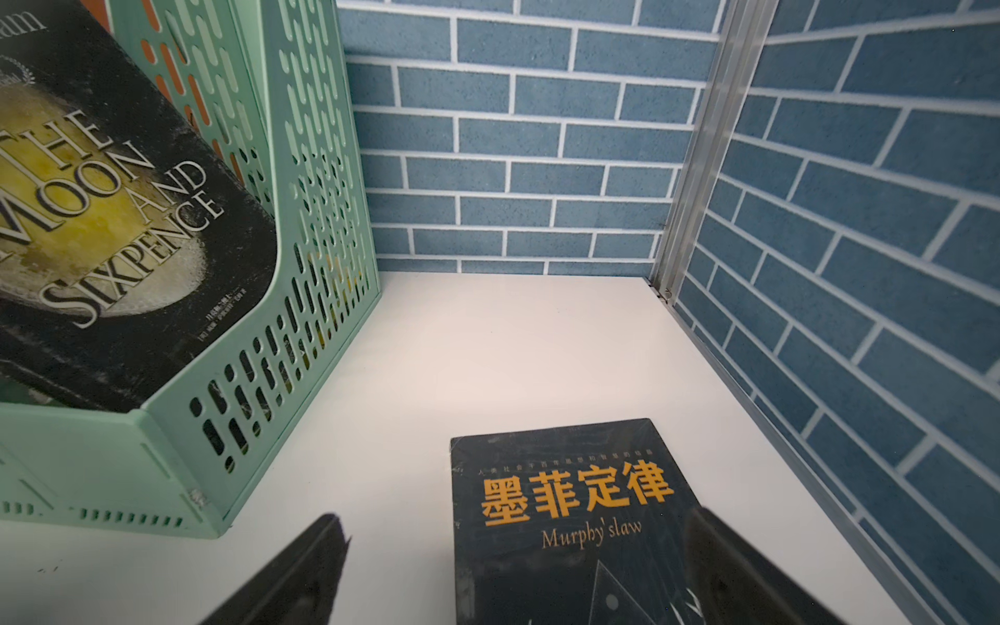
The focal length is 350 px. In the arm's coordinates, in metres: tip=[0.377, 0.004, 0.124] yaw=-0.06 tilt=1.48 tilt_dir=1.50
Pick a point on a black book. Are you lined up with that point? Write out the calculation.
Black book: at (567, 514)
Where the gripper would land if lowered straight down: below the picture
Error right in the picture ≈ 0.042 m
Error up in the picture ≈ 0.066 m
Picture right, in the arm's axes = (cos(yaw), sin(yaw)) = (cos(-0.06), sin(-0.06)) = (0.998, -0.060)
Picture up, in the arm's axes = (-sin(yaw), cos(yaw)) = (0.060, 0.998)
Move = error right · picture right + error up · picture up = 0.042 · (0.998, -0.060) + 0.066 · (0.060, 0.998) = (0.046, 0.063) m
Goal = tip + move = (0.377, 0.004) + (0.046, 0.063) = (0.423, 0.067) m
Distance to move = √(0.046² + 0.063²) = 0.078 m
Lined up (within 0.02 m)? 0.078 ≥ 0.02, so no
